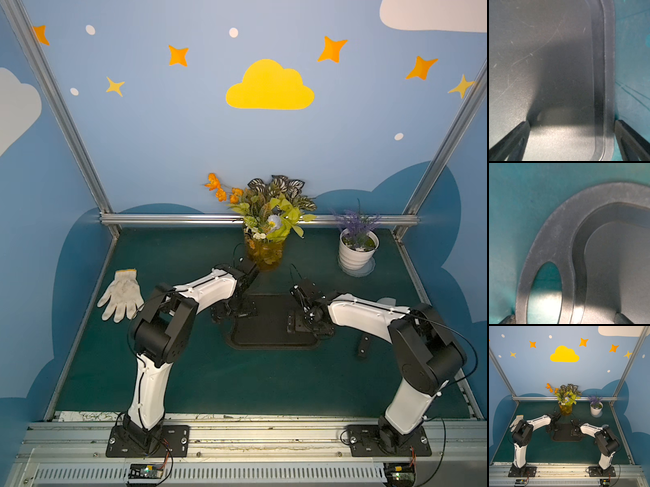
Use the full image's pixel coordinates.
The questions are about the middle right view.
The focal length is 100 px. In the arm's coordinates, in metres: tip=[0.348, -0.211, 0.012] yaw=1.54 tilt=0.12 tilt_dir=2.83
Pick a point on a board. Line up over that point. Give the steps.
Board: pixel (642, 270)
Spot straight below the gripper: (566, 313)
Error right in the image ≈ 0.060 m
Error up in the image ≈ 0.044 m
Image right, in the arm's axes = (cos(yaw), sin(yaw)) = (cos(1.54), sin(1.54)) = (0.031, 1.000)
Image up, in the arm's axes = (-sin(yaw), cos(yaw)) = (-1.000, 0.031)
Move = error right · image right + error up · image up = 0.060 · (0.031, 1.000) + 0.044 · (-1.000, 0.031) = (-0.042, 0.061) m
Target = tip + move = (0.348, -0.211) + (-0.042, 0.061) = (0.306, -0.150) m
Length of the move = √((-0.042)² + 0.061²) = 0.074 m
Lined up before moving (within 0.02 m)? 0.074 ≥ 0.02, so no
